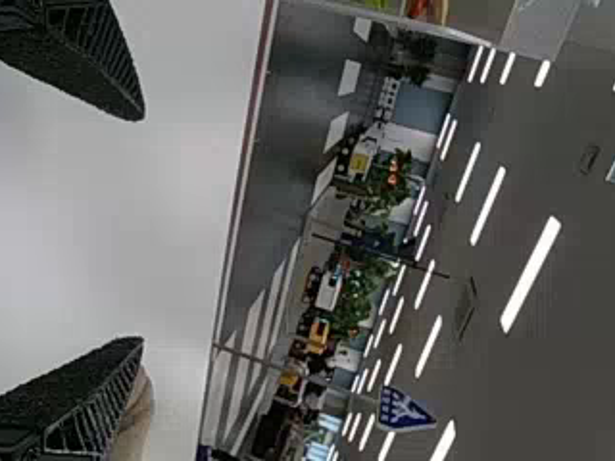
nearer the camera? pixel (x=245, y=429) or pixel (x=598, y=312)
=> pixel (x=598, y=312)
Quick one: depth of pixel (x=175, y=406)? Use m. Just the number.
=> 0.64
How far does pixel (x=362, y=148) lie from the point of view of this shot? Use m. Just the number.
=> 8.55
